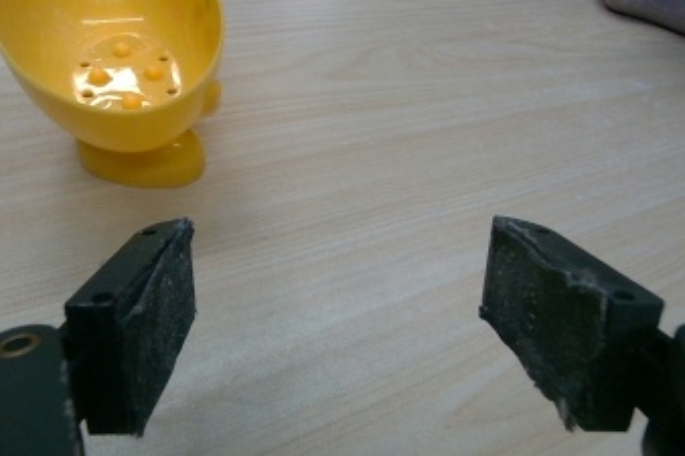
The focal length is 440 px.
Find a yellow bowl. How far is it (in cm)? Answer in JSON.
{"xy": [108, 35], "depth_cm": 18.9}
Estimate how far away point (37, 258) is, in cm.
14.9
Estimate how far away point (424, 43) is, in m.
0.291
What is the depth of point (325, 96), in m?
0.235
